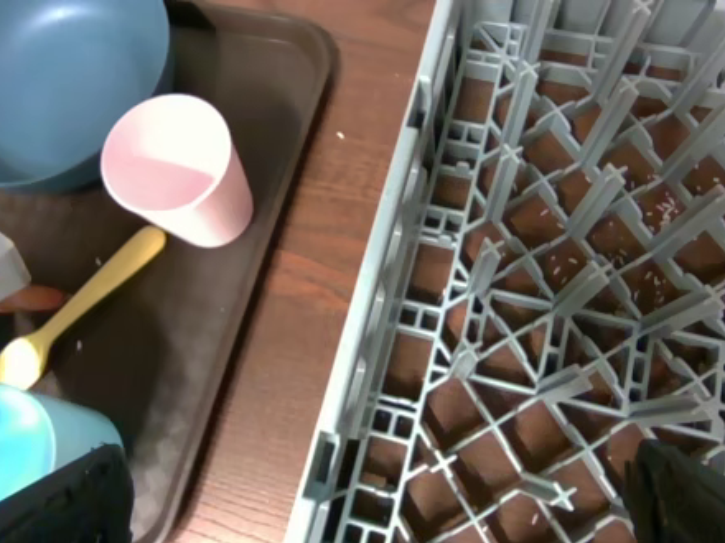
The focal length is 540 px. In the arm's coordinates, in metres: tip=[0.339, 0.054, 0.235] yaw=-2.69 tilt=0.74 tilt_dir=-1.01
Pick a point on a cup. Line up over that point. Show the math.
Cup: pixel (170, 167)
Where the gripper would land: (407, 473)
Error right in the picture ≈ -0.146 m
Error up in the picture ≈ 0.183 m
Picture right, in the arm's axes = (cos(yaw), sin(yaw)) = (cos(-2.69), sin(-2.69)) = (-0.900, -0.436)
Picture up, in the arm's axes = (-sin(yaw), cos(yaw)) = (0.436, -0.900)
Move = error right × picture right + error up × picture up = -0.146 × (-0.900, -0.436) + 0.183 × (0.436, -0.900) = (0.211, -0.101) m
Target = tip + move = (0.339, 0.054) + (0.211, -0.101) = (0.550, -0.047) m
Length of the move = √(0.211² + (-0.101)²) = 0.234 m
Lined up before moving (within 0.02 m)? 0.234 ≥ 0.02, so no
